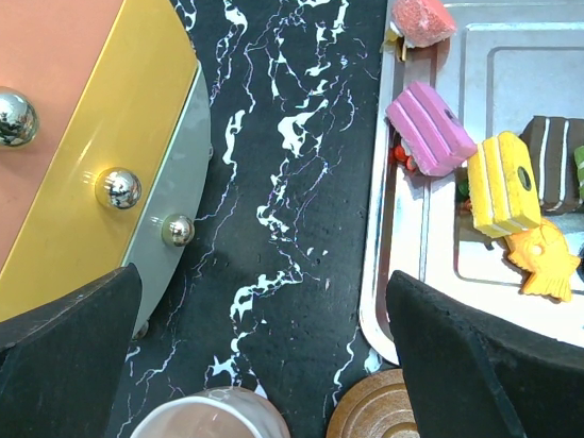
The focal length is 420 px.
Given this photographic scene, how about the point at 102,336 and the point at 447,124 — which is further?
the point at 447,124

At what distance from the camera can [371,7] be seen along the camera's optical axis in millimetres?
385

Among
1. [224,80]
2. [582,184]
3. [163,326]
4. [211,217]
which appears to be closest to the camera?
[582,184]

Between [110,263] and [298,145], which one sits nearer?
[110,263]

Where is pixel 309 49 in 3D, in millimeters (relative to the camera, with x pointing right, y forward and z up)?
(15, 381, 154)

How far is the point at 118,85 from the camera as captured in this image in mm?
203

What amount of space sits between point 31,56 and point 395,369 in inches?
10.68

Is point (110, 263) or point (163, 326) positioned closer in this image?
point (110, 263)

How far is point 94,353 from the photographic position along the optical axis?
0.108 meters

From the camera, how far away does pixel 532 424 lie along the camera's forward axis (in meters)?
0.069

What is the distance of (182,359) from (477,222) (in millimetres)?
236

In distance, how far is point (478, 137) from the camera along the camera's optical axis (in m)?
0.334

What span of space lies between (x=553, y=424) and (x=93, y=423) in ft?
0.348

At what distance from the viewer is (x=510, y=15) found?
14.23 inches

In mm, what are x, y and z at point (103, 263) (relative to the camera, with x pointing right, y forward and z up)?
(-104, 223, -24)

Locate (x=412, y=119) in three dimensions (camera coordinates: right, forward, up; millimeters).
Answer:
(88, 314, 73)

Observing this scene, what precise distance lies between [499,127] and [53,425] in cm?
34.8

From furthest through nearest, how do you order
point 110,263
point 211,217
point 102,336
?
point 211,217, point 110,263, point 102,336

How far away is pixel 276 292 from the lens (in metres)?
0.322

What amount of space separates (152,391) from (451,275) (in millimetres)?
241

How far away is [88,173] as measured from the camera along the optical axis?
19.6 cm

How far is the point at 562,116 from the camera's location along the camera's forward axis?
331 millimetres

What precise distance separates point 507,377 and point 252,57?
1.202 feet
